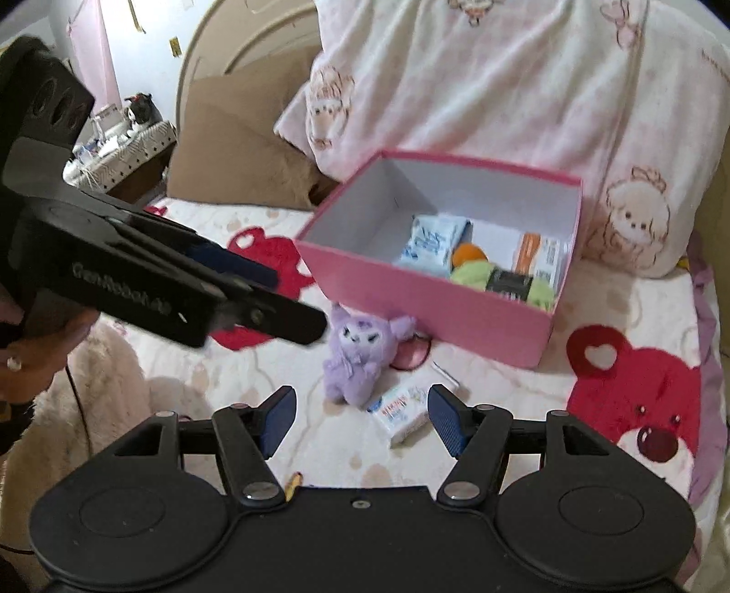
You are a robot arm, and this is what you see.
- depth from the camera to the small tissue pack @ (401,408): 31 centimetres
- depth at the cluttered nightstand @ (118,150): 110 centimetres
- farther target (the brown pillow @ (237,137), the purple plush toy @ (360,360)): The brown pillow
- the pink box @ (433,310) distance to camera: 33 centimetres
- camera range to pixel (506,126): 36 centimetres
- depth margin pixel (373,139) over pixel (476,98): 11 centimetres
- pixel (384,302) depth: 37 centimetres
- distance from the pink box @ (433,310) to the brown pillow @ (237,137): 58 centimetres
